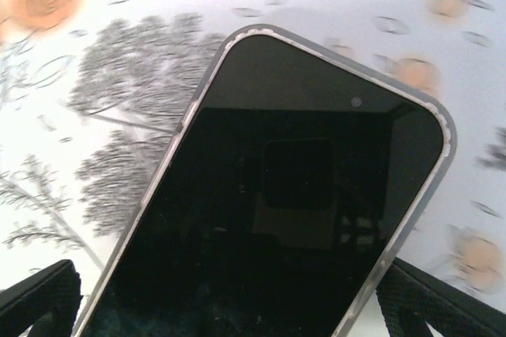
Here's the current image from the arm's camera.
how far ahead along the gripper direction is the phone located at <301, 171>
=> The along-axis distance from the fingertips to the phone located at <301, 171> works out to 1.3 centimetres.
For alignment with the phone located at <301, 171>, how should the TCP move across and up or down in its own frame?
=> The sideways and vertical offset from the gripper's axis to the phone located at <301, 171> is 2.1 centimetres right and 3.2 centimetres up.
